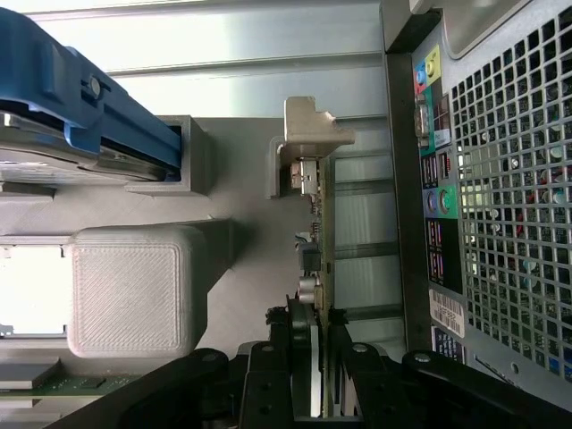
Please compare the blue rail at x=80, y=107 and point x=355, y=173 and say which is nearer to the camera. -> blue rail at x=80, y=107
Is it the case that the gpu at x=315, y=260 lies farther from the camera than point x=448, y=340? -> no
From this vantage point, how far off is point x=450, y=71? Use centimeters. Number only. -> 16.3
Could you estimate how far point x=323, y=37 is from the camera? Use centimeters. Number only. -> 21.7
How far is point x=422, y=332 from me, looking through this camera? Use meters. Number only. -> 0.207
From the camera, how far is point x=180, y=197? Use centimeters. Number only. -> 21.3
